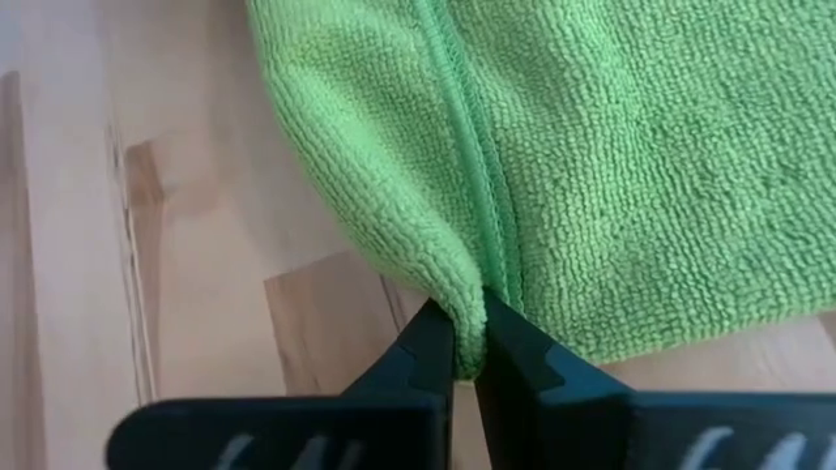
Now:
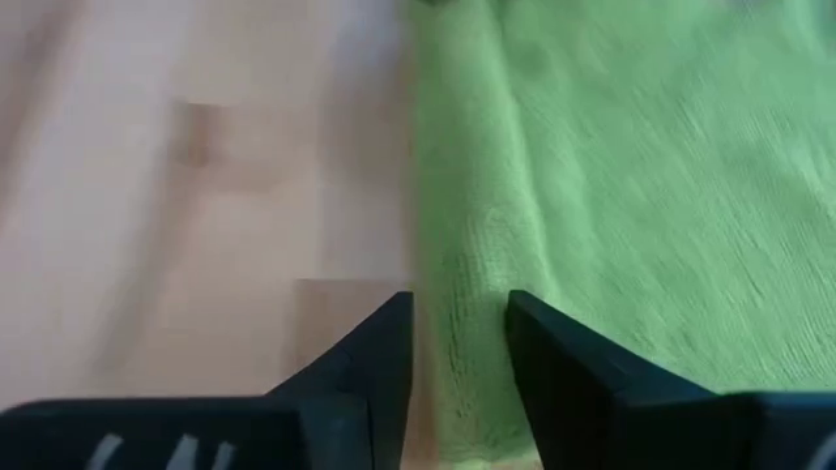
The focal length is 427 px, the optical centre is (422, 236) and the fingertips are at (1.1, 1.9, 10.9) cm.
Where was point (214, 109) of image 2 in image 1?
[147, 144]
